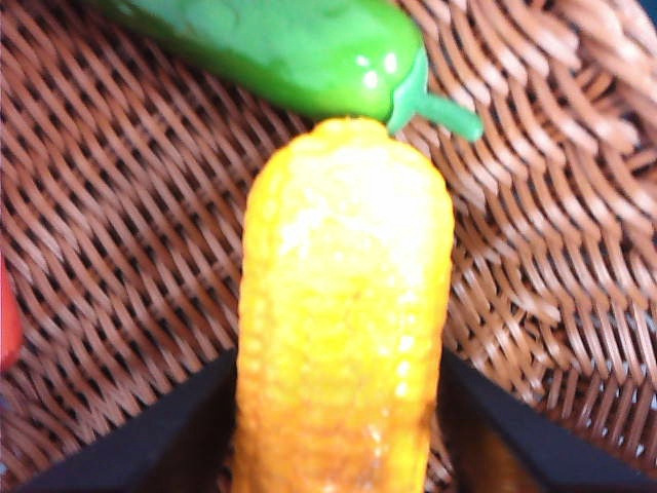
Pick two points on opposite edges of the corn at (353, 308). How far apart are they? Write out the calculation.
Real size: about 4.3 cm
Edges: (239, 302), (445, 313)
Size in the image = sqrt((445 - 239)^2 + (313 - 302)^2) = 206 px
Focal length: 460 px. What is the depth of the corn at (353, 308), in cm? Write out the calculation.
Depth = focal length * real size / size in the image = 460 * 4.3 / 206 = 9.6 cm
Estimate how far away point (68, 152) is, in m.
0.137
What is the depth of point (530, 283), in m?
0.138
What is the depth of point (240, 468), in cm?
9.8
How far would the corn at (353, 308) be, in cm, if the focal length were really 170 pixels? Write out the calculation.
Depth = focal length * real size / size in the image = 170 * 4.3 / 206 = 3.5 cm
